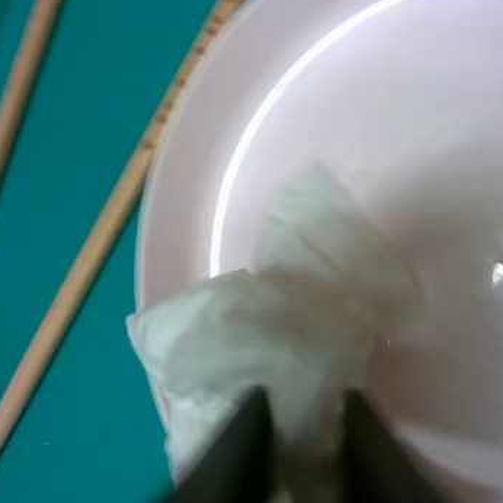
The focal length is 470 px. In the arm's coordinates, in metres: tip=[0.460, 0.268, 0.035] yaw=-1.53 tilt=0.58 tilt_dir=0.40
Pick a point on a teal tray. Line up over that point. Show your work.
Teal tray: at (83, 451)
Spot straight below the gripper: (302, 412)
Error right in the picture ≈ -0.082 m
Error up in the picture ≈ -0.027 m
Picture right, in the arm's axes = (cos(yaw), sin(yaw)) = (cos(-1.53), sin(-1.53)) = (0.041, -0.999)
Picture up, in the arm's axes = (-sin(yaw), cos(yaw)) = (0.999, 0.041)
Move = error right * picture right + error up * picture up = -0.082 * (0.041, -0.999) + (-0.027) * (0.999, 0.041) = (-0.030, 0.081) m
Target = tip + move = (0.460, 0.268) + (-0.030, 0.081) = (0.430, 0.349) m
Length of the move = sqrt((-0.030)^2 + 0.081^2) = 0.086 m
Lined up already (within 0.02 m)? 0.086 >= 0.02, so no
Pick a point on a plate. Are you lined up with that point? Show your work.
Plate: at (429, 86)
Spot straight below the gripper: (302, 412)
Error right in the picture ≈ 0.027 m
Error up in the picture ≈ 0.080 m
Picture right, in the arm's axes = (cos(yaw), sin(yaw)) = (cos(-1.53), sin(-1.53)) = (0.041, -0.999)
Picture up, in the arm's axes = (-sin(yaw), cos(yaw)) = (0.999, 0.041)
Move = error right * picture right + error up * picture up = 0.027 * (0.041, -0.999) + 0.080 * (0.999, 0.041) = (0.081, -0.024) m
Target = tip + move = (0.460, 0.268) + (0.081, -0.024) = (0.541, 0.244) m
Length of the move = sqrt(0.081^2 + (-0.024)^2) = 0.084 m
Lined up (within 0.02 m)? 0.084 >= 0.02, so no
